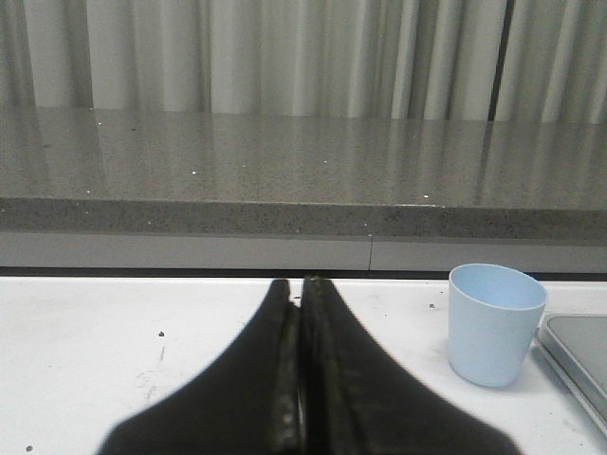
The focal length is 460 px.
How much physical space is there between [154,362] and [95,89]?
2.743ft

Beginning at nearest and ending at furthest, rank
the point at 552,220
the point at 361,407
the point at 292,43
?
the point at 361,407, the point at 552,220, the point at 292,43

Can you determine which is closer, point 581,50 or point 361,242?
point 361,242

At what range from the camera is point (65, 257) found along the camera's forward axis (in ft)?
1.789

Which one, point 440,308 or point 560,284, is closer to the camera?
point 440,308

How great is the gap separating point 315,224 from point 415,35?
25.38 inches

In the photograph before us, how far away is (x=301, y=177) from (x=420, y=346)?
0.879 feet

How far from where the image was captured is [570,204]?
0.548m

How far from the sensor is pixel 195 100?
1.084m

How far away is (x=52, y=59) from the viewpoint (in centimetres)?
101.6

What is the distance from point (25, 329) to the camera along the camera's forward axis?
17.53 inches

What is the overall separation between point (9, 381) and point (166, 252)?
0.205 m

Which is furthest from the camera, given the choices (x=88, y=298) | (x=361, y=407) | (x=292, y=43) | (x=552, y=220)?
(x=292, y=43)

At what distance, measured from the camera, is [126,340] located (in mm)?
433

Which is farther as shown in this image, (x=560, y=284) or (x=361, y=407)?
(x=560, y=284)

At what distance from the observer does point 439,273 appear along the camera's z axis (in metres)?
0.575

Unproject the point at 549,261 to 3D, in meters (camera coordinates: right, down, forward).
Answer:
(0.295, 0.066, 0.565)

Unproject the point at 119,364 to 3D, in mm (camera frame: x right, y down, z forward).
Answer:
(-158, 136, 403)

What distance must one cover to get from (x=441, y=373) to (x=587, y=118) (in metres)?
0.967

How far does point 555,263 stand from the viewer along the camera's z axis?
567 mm

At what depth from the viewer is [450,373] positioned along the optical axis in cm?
41.1

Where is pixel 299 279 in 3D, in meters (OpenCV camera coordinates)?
(-0.006, 0.087, 0.556)

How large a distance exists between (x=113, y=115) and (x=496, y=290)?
2.886 feet
